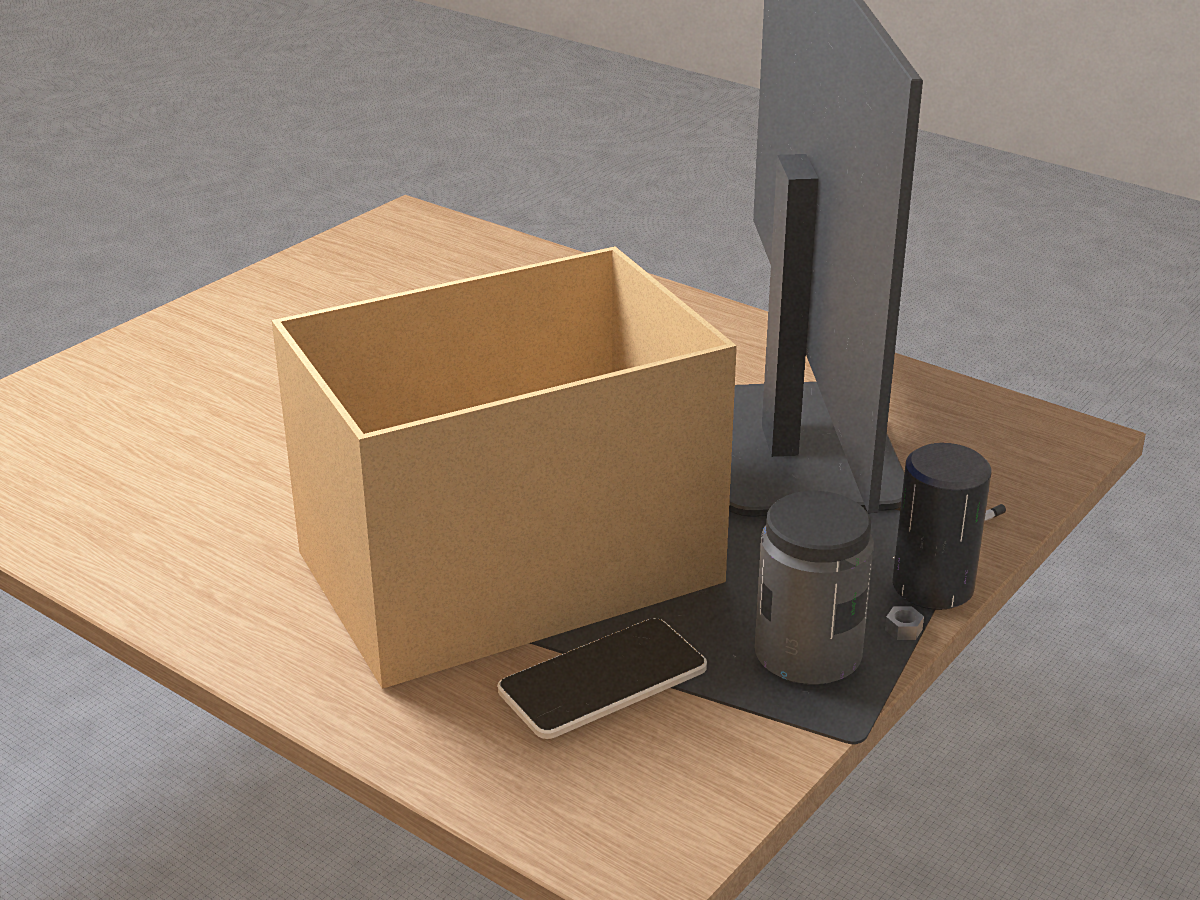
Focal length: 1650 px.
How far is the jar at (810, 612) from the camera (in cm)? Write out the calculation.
Real size ≈ 14.5 cm
Opposite edges: (805, 684), (821, 491)
Apparent size = sqrt((821 - 805)^2 + (684 - 491)^2) = 194 px
Distance from the camera = focal length * real size / apparent size = 1650 * 14.5 / 194 = 123.3 cm
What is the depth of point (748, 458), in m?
1.502
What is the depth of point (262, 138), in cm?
423.0
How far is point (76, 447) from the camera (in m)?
1.546
